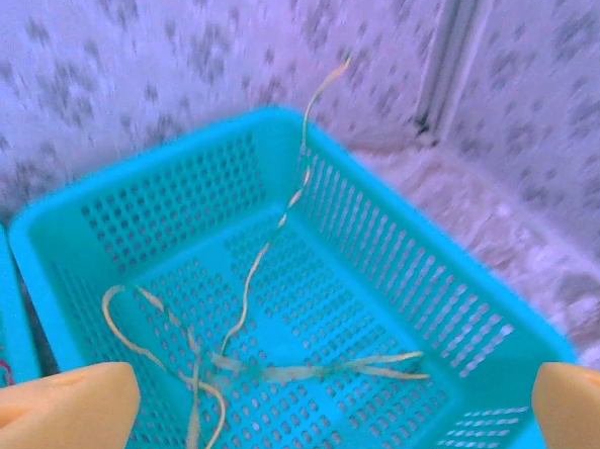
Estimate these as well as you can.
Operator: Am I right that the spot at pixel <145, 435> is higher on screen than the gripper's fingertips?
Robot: No.
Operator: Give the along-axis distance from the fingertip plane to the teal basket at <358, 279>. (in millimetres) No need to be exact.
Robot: It's 268 mm.
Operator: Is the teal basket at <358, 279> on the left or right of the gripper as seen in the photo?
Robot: That's right.
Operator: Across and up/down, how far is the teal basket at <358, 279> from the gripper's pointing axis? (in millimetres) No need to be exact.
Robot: The gripper should go 25 mm right and 135 mm down.
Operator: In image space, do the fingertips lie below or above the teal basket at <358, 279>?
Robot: The fingertips appear below the teal basket at <358, 279> in the photo.
